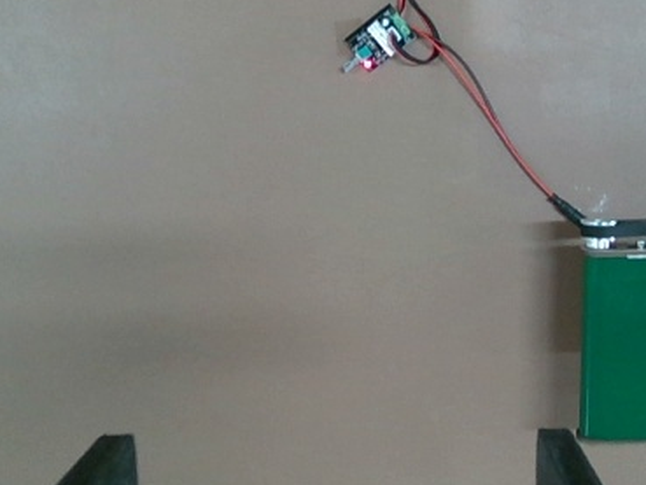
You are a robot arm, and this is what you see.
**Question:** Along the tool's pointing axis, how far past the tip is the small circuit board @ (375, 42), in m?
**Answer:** 0.418 m

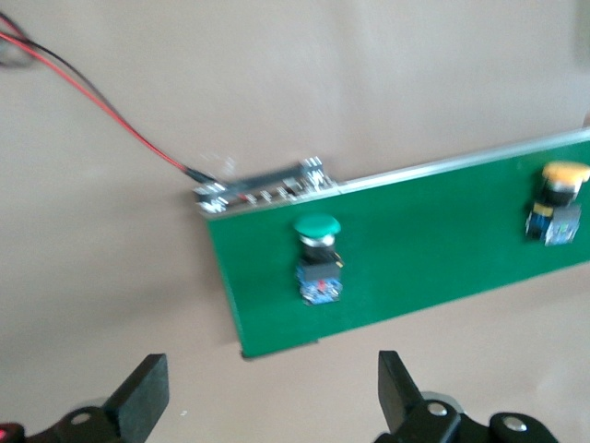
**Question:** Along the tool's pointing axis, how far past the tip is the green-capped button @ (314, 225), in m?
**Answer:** 0.168 m

